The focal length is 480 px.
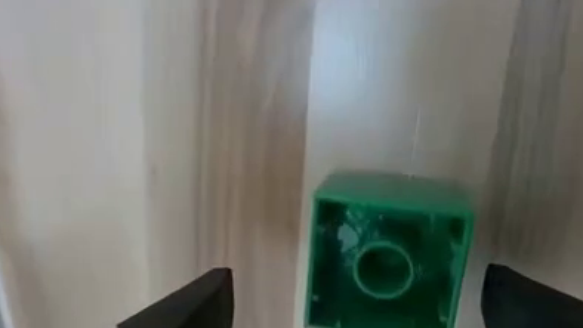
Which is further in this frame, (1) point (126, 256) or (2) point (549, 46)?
(1) point (126, 256)

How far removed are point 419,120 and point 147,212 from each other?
7.7cm

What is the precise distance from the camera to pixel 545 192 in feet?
0.35

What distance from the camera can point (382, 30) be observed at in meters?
0.11

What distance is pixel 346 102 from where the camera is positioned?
11.4 centimetres

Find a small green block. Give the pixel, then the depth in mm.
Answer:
(386, 259), 97 mm

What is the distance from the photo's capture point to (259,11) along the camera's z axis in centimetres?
11.5

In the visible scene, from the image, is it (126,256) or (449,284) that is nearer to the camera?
(449,284)

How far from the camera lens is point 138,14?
123mm

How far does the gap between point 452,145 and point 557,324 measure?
47 mm

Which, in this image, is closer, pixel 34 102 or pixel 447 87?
pixel 447 87

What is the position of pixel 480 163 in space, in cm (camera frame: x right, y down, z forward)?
(4.4, 0.0, 10.9)

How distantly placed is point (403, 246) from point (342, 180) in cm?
2.3

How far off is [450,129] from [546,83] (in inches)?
0.86

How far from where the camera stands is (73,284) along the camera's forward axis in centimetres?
14.6

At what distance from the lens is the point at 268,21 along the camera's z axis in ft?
0.38

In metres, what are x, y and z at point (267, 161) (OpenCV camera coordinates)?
(-0.006, 0.000, 0.122)

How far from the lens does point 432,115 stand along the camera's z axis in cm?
11.0
